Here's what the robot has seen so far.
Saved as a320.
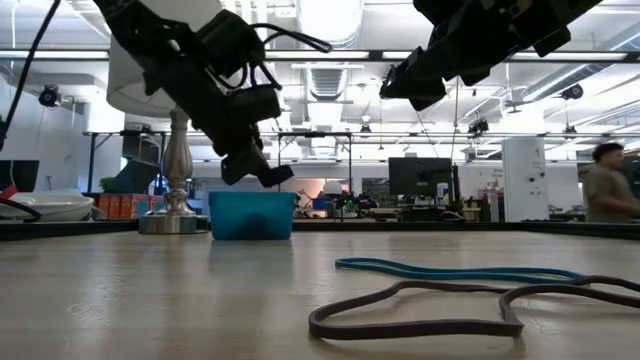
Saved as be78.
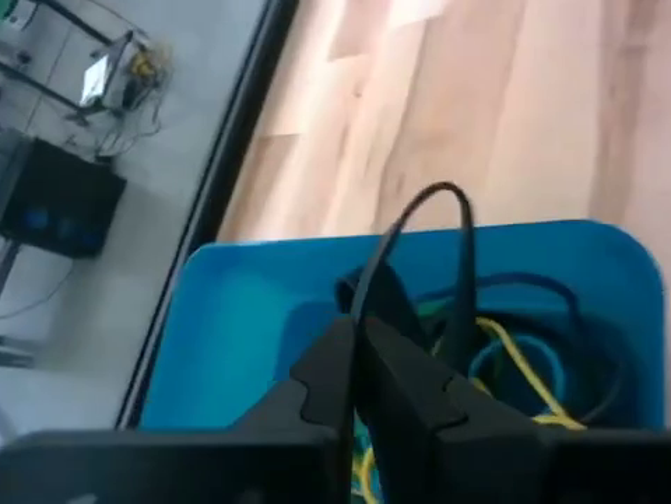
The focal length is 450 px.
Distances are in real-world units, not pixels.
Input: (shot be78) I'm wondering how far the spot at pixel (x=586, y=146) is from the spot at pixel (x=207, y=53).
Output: 8.0 feet.
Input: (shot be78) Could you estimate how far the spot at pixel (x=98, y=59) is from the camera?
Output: 9.2 feet.
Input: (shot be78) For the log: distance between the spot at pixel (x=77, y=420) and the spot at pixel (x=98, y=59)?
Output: 7.2 feet.
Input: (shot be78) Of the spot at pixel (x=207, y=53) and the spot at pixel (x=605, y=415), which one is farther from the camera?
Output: The spot at pixel (x=207, y=53).
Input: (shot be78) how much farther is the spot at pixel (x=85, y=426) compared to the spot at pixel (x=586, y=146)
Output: 5.5 feet.
